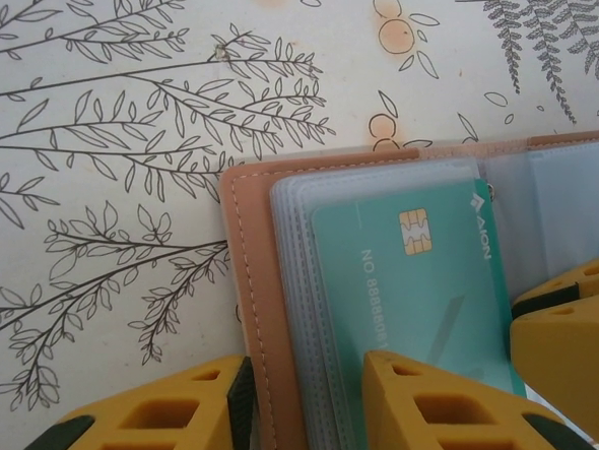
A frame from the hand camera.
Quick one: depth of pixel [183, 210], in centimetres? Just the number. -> 9.7
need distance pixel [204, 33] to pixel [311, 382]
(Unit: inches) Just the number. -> 3.6
